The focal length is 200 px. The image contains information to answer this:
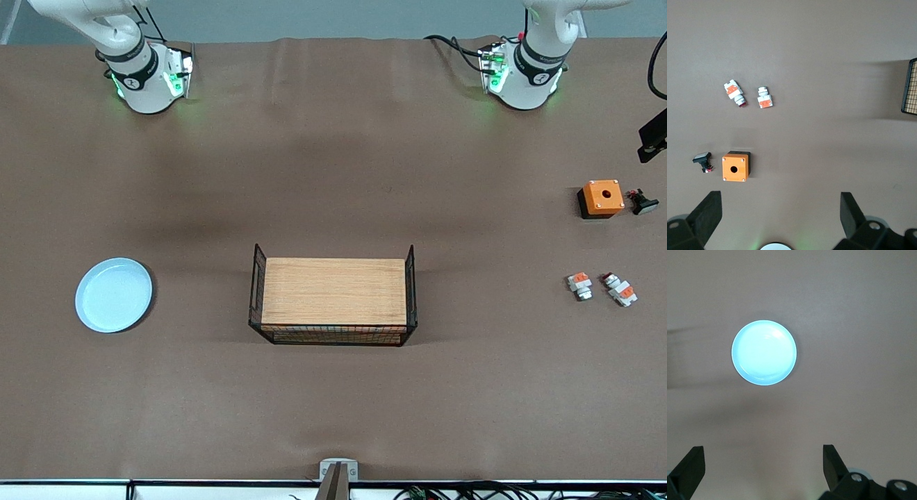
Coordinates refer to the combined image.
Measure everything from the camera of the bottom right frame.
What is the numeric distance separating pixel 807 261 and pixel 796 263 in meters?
0.03

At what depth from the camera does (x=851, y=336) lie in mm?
590

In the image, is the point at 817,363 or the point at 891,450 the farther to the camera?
the point at 891,450

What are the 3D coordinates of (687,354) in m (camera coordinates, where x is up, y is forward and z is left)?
(0.061, 0.572, 0.309)

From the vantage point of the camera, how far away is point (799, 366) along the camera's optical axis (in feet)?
1.96

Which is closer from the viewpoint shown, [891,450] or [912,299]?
[912,299]

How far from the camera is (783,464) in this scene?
64.9 centimetres

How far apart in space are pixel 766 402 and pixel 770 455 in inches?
6.95

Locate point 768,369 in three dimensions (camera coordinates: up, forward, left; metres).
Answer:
(0.018, 0.594, 0.069)

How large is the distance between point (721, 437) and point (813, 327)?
17.28 inches

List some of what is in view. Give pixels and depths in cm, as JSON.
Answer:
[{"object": "plate", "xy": [764, 353], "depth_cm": 58.6}]

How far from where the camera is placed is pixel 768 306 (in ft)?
1.85

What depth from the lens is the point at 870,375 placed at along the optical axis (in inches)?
24.12

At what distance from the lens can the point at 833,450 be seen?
0.14m

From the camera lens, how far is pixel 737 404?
0.61 meters

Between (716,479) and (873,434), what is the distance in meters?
0.53

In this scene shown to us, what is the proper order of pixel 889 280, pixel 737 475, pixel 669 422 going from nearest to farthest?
pixel 889 280 < pixel 669 422 < pixel 737 475

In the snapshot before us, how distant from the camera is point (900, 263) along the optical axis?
562 millimetres
